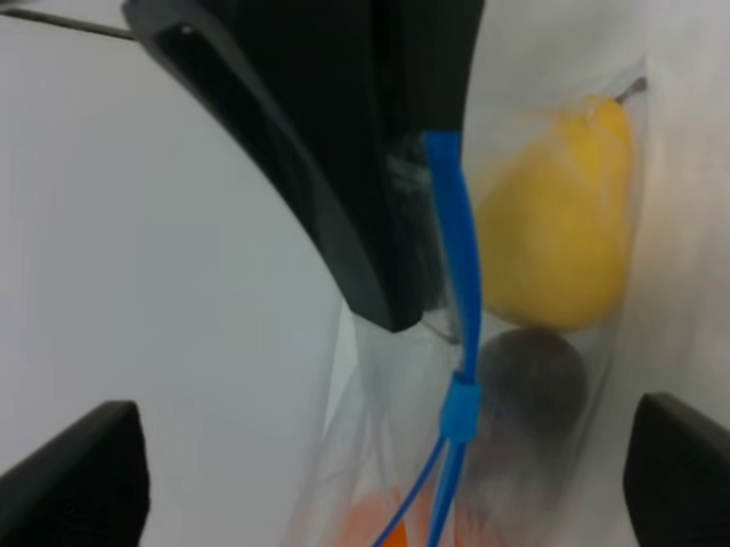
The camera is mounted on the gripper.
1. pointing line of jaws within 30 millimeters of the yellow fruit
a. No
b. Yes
a
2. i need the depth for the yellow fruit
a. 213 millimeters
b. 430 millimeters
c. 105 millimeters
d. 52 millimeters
a
